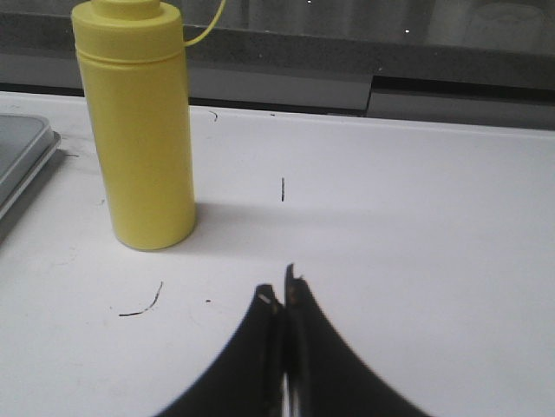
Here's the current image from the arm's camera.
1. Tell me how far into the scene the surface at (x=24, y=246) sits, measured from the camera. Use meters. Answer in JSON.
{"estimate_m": 0.316}
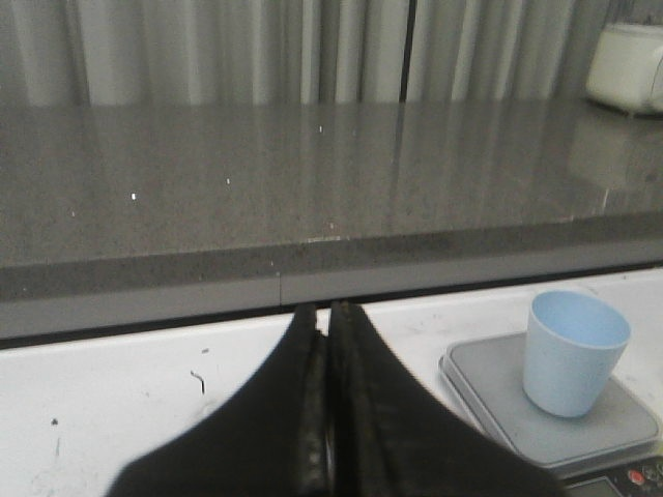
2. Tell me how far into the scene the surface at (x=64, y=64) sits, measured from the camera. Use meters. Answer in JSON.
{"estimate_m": 1.019}
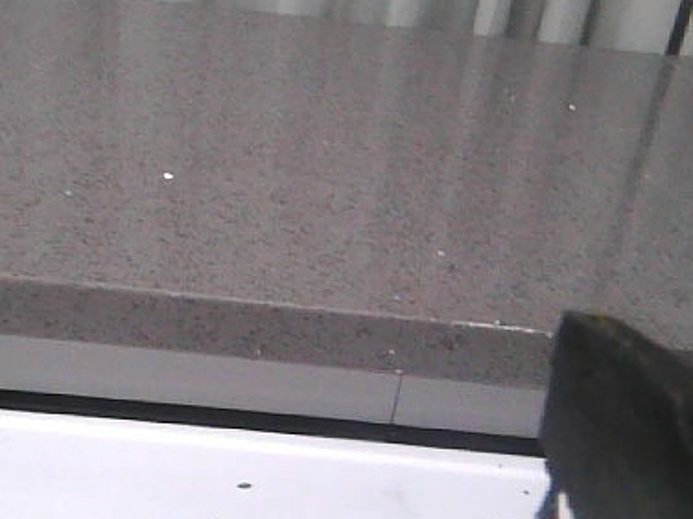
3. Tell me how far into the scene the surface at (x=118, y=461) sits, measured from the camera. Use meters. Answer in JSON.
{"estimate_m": 0.534}
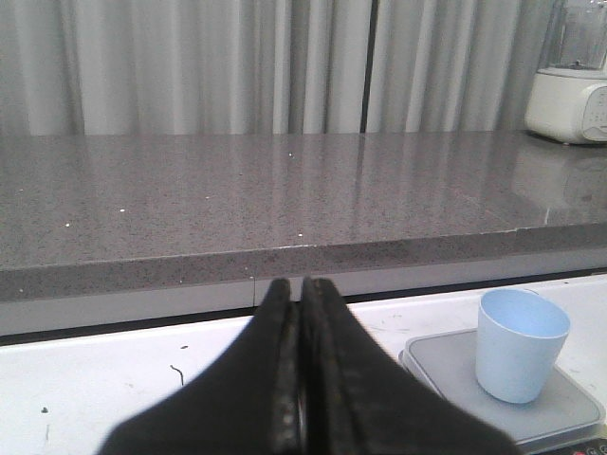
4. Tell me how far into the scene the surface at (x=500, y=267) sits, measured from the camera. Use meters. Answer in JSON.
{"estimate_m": 0.692}
